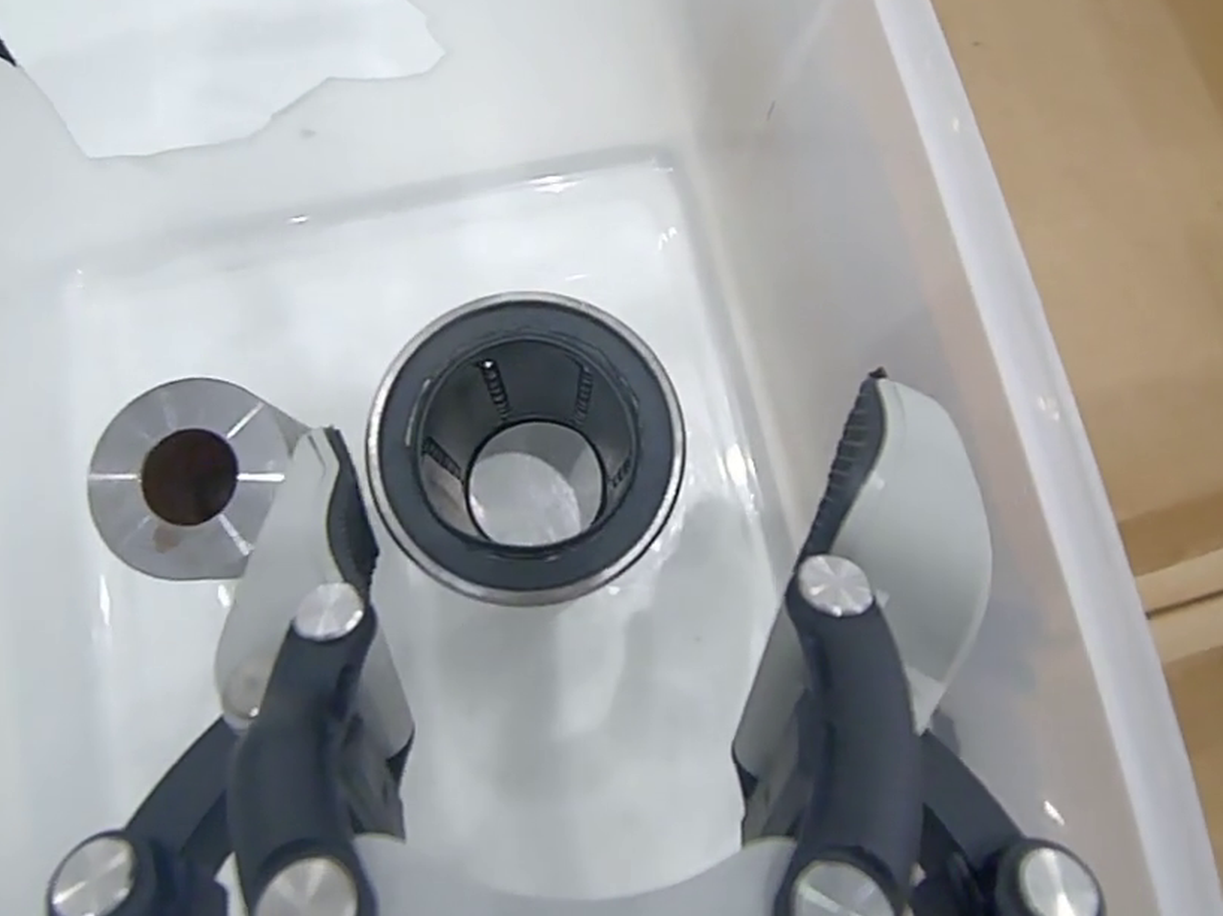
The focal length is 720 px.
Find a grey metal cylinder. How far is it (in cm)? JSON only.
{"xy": [189, 466], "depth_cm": 13.5}
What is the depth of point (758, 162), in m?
0.160
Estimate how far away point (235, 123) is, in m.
0.155
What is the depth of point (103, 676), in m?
0.169
